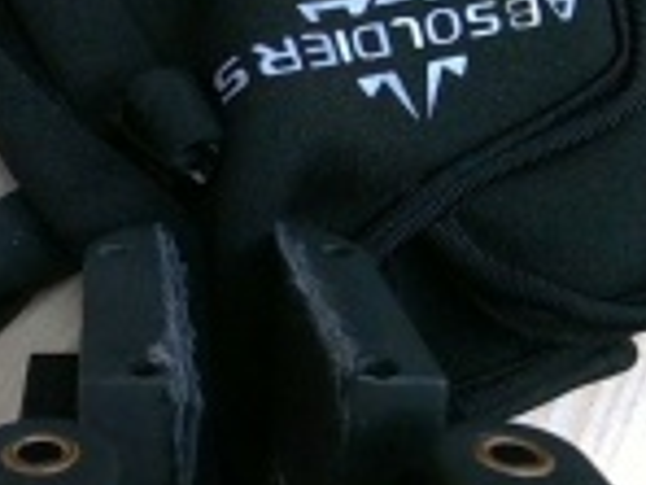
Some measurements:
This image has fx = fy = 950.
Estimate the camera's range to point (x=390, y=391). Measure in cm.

7.5 centimetres

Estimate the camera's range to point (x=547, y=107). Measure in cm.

12.4 centimetres

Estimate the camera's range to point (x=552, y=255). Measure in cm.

12.2 centimetres

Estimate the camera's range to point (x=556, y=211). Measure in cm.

12.3 centimetres

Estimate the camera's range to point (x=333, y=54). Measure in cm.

11.1 centimetres

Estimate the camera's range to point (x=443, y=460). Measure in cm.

7.3 centimetres

